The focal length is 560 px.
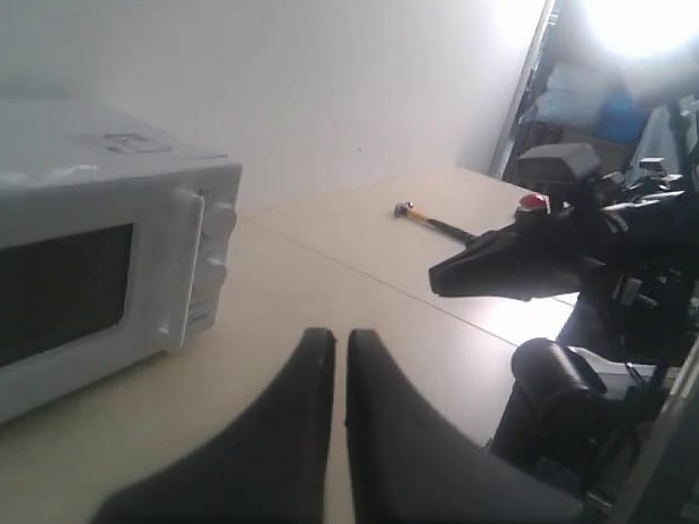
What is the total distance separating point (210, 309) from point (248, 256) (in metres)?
0.339

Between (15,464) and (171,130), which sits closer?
(15,464)

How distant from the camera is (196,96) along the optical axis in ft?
3.469

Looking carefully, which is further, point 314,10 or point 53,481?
point 314,10

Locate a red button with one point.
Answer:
(535,204)

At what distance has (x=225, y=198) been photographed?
2.273ft

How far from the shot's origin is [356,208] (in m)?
1.530

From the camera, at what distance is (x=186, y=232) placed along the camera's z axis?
0.633m

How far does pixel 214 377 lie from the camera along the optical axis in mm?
708

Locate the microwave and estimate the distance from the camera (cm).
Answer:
(97, 254), 55.8 cm

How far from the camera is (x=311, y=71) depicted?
132.9 cm

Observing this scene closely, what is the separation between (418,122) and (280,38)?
847 mm

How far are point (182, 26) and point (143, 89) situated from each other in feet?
0.431

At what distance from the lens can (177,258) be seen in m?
0.646

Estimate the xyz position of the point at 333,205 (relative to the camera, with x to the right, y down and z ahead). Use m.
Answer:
(-0.043, -0.155, 1.516)

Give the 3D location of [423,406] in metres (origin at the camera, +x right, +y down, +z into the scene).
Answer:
(0.011, 0.022, 0.087)

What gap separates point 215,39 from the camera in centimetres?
104.3

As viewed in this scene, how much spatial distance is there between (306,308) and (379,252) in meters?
0.358

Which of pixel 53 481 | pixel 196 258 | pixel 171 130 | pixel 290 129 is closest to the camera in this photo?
pixel 53 481
